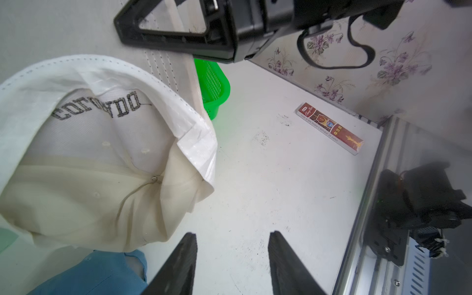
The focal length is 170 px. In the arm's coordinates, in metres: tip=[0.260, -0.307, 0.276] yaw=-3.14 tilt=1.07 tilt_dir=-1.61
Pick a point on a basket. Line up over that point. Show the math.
Basket: at (213, 82)
Where the gripper would land: (223, 257)
Gap right in the image ≈ -0.040 m
Gap up in the image ≈ 0.392 m
Image right, in the arm's axes = (cos(yaw), sin(yaw)) = (cos(-3.14), sin(-3.14)) = (-1.000, -0.002)
Image up, in the arm's axes = (-sin(yaw), cos(yaw)) = (0.002, -1.000)
Move = gap right × image right + gap up × image up = -0.040 × (-1.000, -0.002) + 0.392 × (0.002, -1.000) = (0.041, -0.392) m
New position = tip + move = (0.260, -0.307) + (0.041, -0.392) = (0.301, -0.699) m
Length of the move = √(0.041² + (-0.392)²) = 0.394 m
Lined up before the move (within 0.02 m)? 0.394 ≥ 0.02, so no
